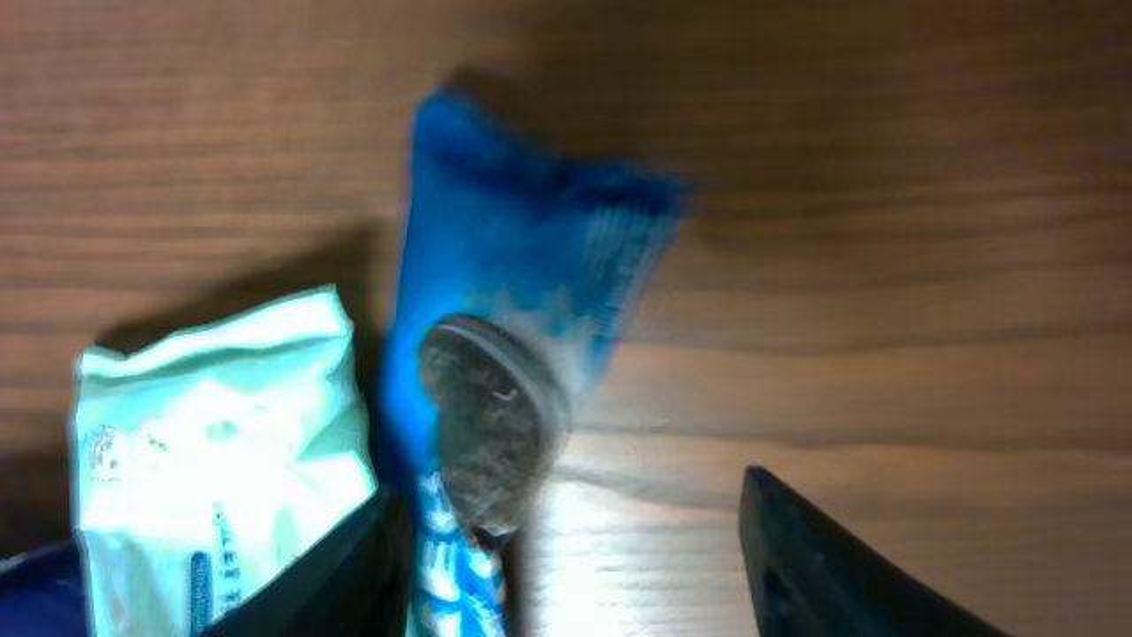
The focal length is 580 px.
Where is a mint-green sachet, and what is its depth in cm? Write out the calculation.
Location: (214, 445)
Edge pixels: (72, 492), (367, 443)
Span in pixels = √((367 − 72)² + (492 − 443)²) = 299 px
Real span ≈ 7.0 cm
Depth = focal length × real span ÷ span in pixels = 580 × 7.0 ÷ 299 = 13.6 cm
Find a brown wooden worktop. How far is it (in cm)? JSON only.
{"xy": [885, 213], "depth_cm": 14.2}
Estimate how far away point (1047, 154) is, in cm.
13.8
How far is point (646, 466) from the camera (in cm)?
15.7
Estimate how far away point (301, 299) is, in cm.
12.6
